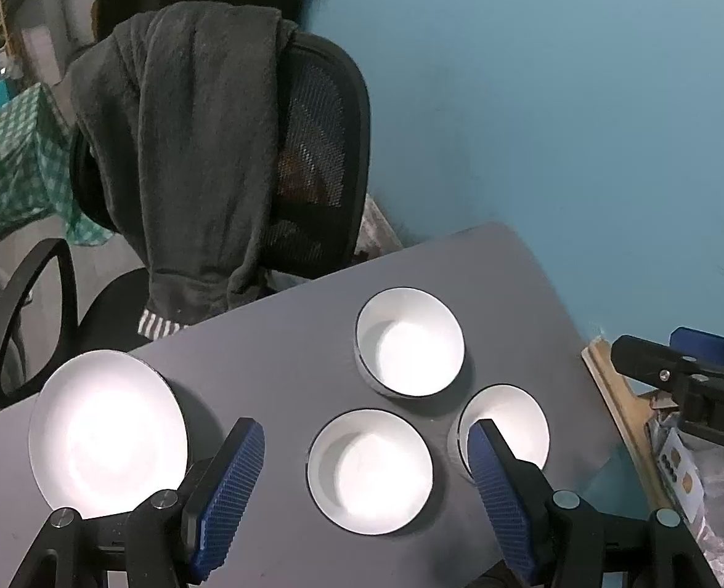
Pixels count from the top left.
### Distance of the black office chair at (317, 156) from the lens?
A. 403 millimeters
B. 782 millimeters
A.

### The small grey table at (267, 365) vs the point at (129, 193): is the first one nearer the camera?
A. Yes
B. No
A.

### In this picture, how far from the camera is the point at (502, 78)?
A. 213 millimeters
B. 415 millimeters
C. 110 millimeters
B.

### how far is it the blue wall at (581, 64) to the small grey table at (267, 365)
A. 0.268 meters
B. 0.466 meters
B.

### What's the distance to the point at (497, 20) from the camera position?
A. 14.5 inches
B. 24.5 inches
A.

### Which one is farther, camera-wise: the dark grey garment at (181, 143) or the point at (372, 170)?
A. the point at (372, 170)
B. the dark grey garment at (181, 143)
A.

